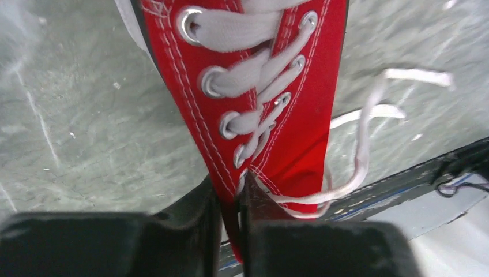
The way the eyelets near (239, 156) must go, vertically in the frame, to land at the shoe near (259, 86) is up.
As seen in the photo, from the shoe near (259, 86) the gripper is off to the left.
